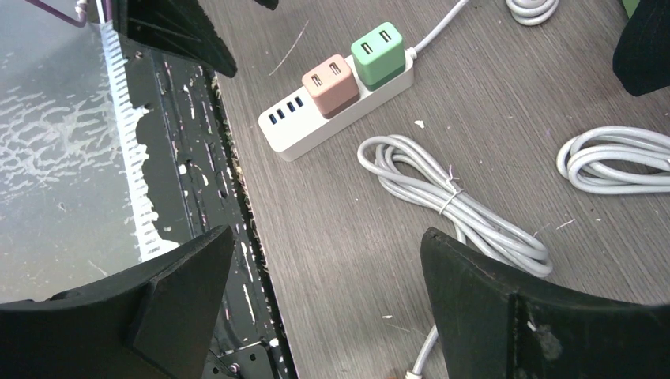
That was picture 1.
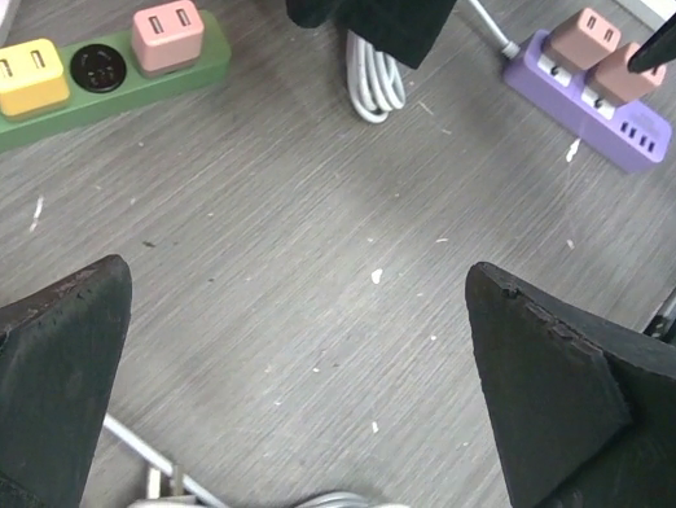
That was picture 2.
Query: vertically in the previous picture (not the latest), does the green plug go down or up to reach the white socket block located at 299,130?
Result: Down
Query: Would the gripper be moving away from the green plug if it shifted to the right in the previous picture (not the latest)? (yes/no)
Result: No
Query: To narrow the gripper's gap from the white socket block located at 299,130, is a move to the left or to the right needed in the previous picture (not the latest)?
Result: Left
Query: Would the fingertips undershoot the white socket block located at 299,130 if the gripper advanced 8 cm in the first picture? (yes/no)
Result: Yes
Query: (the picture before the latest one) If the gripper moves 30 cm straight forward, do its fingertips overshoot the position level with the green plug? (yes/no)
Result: Yes
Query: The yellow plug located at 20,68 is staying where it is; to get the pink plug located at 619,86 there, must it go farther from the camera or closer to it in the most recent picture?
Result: Closer
